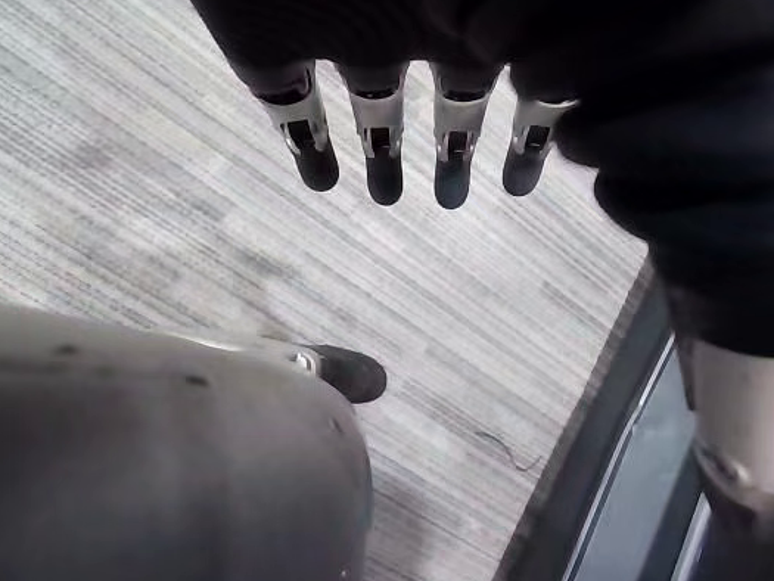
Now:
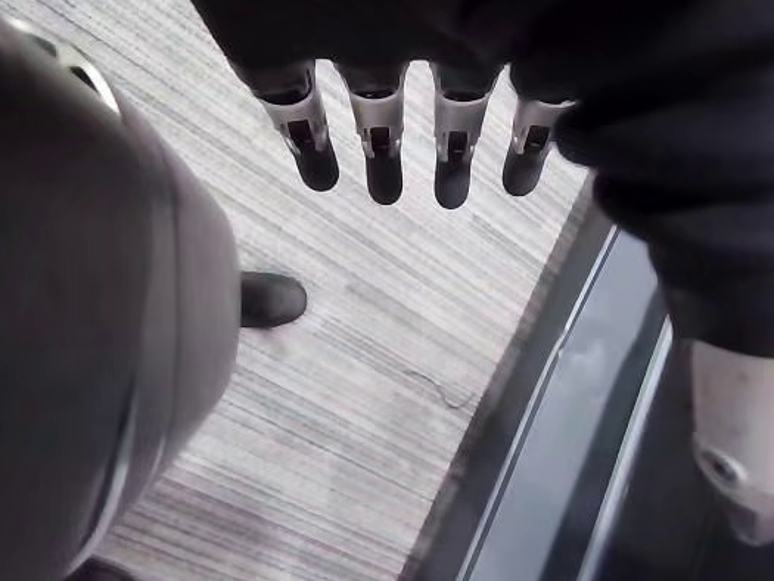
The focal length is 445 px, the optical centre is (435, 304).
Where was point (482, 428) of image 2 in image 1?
[549, 491]
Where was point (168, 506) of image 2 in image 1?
hidden
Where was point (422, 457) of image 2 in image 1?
[490, 518]
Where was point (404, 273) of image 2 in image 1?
[479, 337]
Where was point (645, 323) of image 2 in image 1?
hidden
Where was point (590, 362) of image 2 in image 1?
[662, 438]
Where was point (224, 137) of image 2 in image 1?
[326, 214]
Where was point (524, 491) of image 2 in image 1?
[597, 564]
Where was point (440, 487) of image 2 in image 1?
[506, 547]
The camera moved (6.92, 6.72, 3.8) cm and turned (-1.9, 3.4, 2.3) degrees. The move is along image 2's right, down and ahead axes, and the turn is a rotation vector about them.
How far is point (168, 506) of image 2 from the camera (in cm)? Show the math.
Match in image 1: hidden, so can't triangulate
Depth by eye ≈ 49.3 cm
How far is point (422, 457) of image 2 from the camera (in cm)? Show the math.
Match in image 1: (490, 518)
Lens distortion: small
Corrected for the turn = (490, 518) rotated by (1.9, -3.4, -2.3) degrees = (471, 497)
Shift in x = 471 - 422 = 49 px
Pixels from centre = 471 - 435 = 36 px
Depth = (focal length · move right - pixels from centre · move ahead) / shift = (445 · 6.92 - 36 · 3.8) / 49 = (3079.4 - 136.8) / 49 = 2942.6 / 49 = 60.1 cm
